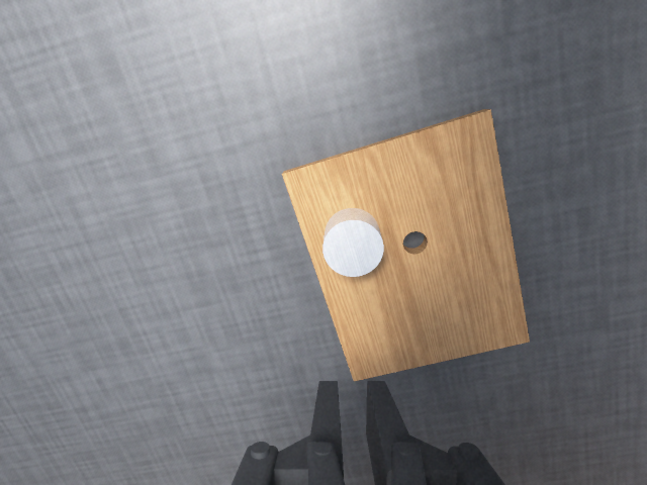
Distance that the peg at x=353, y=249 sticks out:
2.8 centimeters
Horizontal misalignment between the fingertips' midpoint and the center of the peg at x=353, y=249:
1.1 centimeters
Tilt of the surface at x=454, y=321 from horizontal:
0 deg
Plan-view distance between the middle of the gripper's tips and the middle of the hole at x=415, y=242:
4.7 centimeters
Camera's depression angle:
70 deg
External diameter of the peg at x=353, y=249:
3.8 centimeters
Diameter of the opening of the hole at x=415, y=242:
1.7 centimeters
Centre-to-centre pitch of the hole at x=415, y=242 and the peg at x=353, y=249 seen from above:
4.4 centimeters
